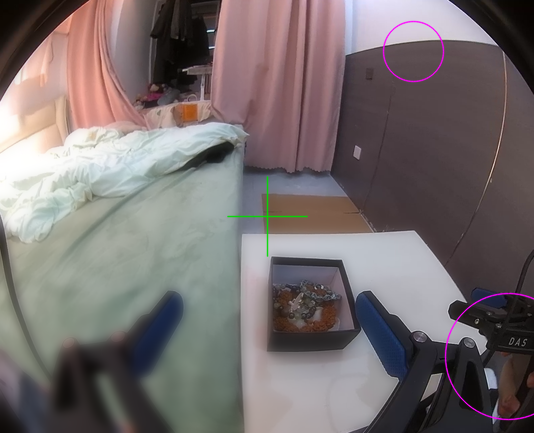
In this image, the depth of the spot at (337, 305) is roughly 0.253 metres.
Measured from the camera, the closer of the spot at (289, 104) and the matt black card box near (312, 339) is the matt black card box near (312, 339).
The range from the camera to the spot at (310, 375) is 0.187 metres.
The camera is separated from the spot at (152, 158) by 0.641 metres.
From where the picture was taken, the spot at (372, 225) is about 1.193 metres away.
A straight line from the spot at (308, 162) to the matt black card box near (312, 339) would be 1.706 metres long.
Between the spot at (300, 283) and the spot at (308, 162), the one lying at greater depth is the spot at (308, 162).
